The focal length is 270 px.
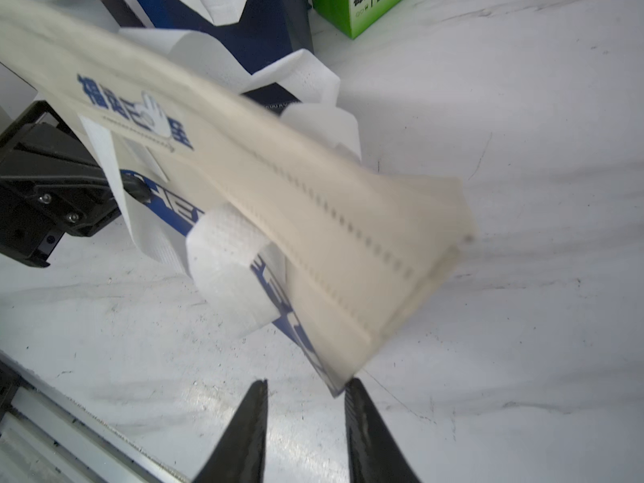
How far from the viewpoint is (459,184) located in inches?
12.25

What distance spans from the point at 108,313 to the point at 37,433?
149mm

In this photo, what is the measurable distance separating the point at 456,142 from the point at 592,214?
142 mm

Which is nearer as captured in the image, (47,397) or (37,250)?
(37,250)

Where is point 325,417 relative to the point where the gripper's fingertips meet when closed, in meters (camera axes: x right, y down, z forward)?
(0.008, 0.107, 0.165)

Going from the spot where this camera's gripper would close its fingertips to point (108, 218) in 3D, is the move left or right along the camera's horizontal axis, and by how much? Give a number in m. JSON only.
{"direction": "left", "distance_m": 0.161}

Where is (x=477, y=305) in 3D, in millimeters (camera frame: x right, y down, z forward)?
(149, 58, 270)

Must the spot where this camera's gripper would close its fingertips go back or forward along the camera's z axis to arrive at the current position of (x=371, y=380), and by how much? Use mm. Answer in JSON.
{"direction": "forward", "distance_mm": 169}

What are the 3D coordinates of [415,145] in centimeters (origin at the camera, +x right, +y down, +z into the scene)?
(11.2, -10.9, 33.5)

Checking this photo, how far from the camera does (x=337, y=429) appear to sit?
0.255 m

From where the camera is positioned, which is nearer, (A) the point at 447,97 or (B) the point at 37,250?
(B) the point at 37,250

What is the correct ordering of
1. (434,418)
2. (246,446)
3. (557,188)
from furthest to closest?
1. (557,188)
2. (434,418)
3. (246,446)

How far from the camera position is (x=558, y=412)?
236 millimetres

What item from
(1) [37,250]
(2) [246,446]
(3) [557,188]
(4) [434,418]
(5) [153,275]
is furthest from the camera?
(5) [153,275]

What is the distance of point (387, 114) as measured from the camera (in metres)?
0.355

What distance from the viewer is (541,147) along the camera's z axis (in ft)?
1.016

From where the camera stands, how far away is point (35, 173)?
6.25 inches

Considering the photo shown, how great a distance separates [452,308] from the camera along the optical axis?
0.273m

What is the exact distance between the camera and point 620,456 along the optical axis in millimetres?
223

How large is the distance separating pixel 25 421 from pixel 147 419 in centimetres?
17.8

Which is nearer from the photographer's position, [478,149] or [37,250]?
[37,250]

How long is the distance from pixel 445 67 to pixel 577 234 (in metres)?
0.239

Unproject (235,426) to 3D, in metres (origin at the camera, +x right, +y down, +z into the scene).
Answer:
(-0.023, 0.046, 0.070)

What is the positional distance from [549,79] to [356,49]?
241mm

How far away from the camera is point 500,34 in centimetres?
36.6

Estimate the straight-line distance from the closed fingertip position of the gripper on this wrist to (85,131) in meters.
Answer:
0.146

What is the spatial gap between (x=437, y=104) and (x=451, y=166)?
3.39 inches
